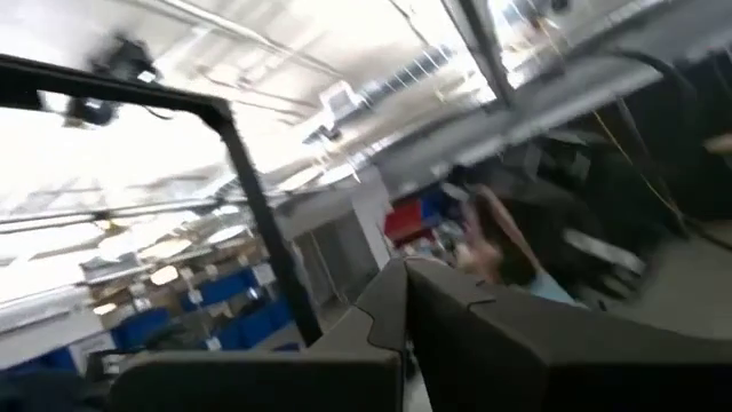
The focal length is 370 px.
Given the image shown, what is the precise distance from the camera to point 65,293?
287.4 cm

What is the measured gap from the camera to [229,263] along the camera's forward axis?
4.113 meters

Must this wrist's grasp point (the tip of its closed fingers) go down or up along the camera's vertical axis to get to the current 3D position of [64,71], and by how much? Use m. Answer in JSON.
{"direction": "up", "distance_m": 0.208}

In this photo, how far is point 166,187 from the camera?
4.004m

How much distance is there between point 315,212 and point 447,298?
5.387 metres

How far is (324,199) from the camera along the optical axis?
540.5cm

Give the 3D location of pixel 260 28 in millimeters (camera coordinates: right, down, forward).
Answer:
(-817, -1375, 2798)

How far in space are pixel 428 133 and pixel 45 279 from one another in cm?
428.3

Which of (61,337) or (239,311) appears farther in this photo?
(239,311)

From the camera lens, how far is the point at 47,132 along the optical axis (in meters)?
2.720

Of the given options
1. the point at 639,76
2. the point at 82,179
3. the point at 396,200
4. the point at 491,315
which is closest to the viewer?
the point at 491,315

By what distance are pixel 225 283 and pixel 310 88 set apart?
227.1 cm

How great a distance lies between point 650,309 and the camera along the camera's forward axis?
2.890 m

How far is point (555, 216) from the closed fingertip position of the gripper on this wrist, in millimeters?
193

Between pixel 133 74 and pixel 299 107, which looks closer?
pixel 133 74

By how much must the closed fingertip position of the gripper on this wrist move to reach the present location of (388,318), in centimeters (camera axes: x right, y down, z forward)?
(-0.7, 0.2, -4.1)

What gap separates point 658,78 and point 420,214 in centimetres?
283.8

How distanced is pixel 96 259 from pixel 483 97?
4532 millimetres

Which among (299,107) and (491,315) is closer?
(491,315)

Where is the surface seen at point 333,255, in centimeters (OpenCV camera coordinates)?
(-48.0, 66.2, 521.9)

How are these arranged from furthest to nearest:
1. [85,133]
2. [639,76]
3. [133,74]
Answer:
[639,76], [85,133], [133,74]

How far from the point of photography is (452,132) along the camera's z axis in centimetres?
487.2

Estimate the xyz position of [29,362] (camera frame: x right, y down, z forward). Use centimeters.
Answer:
(-227.0, 102.9, 246.1)

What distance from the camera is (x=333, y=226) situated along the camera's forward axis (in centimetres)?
529.9

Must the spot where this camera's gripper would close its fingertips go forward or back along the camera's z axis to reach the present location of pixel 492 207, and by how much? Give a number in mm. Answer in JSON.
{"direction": "forward", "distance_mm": 139}

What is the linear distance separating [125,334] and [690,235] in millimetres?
5423

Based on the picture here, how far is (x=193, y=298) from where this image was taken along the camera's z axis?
3.605 meters
